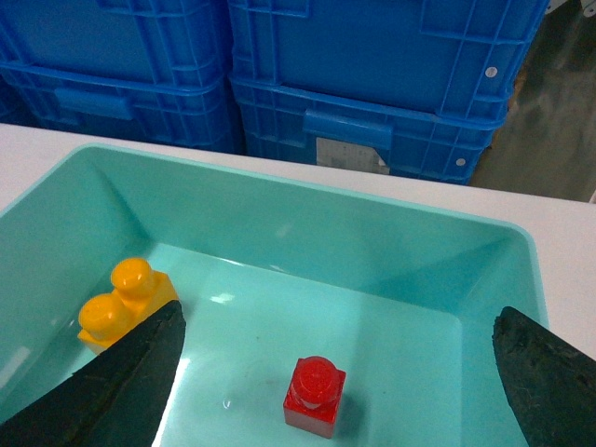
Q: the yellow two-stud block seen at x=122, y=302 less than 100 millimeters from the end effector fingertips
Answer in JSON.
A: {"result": false}
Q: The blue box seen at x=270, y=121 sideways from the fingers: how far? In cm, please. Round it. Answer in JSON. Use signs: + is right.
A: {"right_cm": -6}
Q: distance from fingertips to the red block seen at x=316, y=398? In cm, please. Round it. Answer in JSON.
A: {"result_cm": 12}
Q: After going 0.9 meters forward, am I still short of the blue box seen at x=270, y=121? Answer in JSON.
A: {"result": false}
